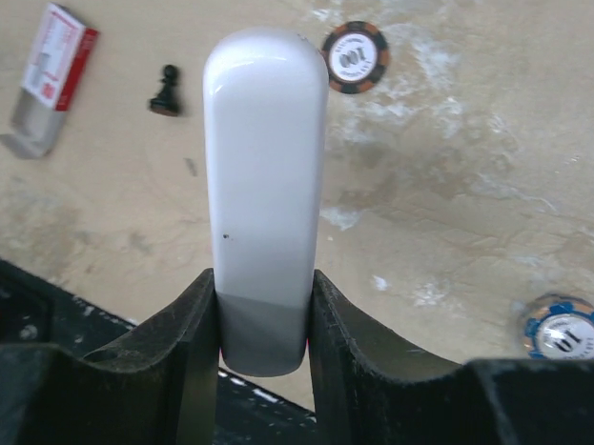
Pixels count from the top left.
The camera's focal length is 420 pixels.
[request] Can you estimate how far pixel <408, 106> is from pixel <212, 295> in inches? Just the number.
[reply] 6.9
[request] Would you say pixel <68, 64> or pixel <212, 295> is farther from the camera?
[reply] pixel <68, 64>
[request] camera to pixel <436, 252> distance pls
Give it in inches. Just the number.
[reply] 9.8
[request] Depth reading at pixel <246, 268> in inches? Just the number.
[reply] 4.3
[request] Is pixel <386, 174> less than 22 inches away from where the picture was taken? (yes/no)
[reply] Yes.
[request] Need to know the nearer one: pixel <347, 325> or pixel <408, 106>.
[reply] pixel <347, 325>
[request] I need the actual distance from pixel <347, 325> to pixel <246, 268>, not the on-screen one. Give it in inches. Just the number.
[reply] 1.2
